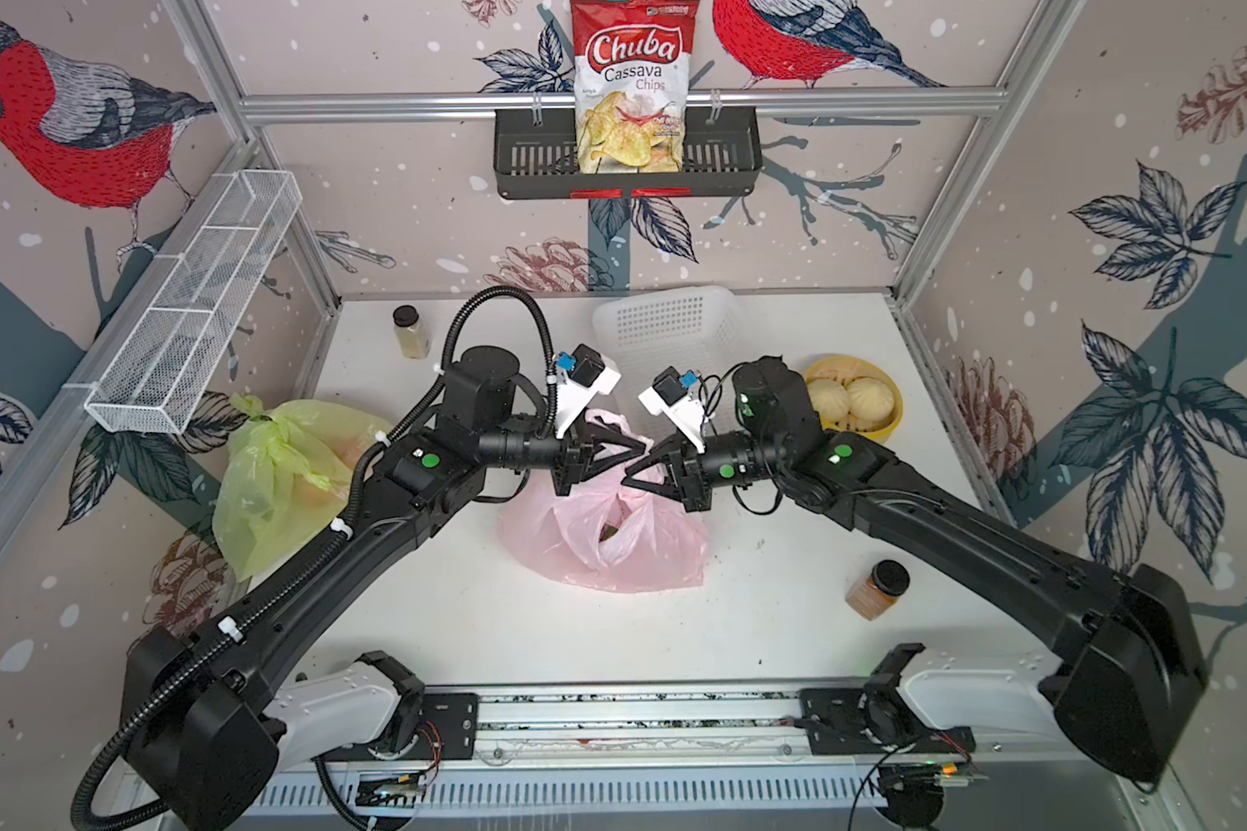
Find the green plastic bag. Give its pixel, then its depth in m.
(286, 477), 0.817 m
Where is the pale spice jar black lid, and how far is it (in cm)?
(411, 340), 109.2 cm
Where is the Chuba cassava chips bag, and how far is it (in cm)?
(630, 54), 86.4 cm
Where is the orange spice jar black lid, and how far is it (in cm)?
(872, 597), 78.9 cm
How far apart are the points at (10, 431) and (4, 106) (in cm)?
32.4
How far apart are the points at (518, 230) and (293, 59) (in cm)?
46.2
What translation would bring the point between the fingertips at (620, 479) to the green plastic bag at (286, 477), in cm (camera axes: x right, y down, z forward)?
-44.7, 2.2, 11.5
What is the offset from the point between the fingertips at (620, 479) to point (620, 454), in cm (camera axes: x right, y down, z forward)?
-0.2, -3.5, -3.1
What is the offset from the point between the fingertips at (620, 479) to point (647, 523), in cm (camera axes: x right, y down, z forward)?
2.9, 4.4, -2.6
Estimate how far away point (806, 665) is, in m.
0.798
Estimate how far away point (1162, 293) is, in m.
0.715
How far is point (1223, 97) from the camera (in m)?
0.640
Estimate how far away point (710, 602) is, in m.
0.849
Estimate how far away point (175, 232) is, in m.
0.814
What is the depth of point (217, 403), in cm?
91.6
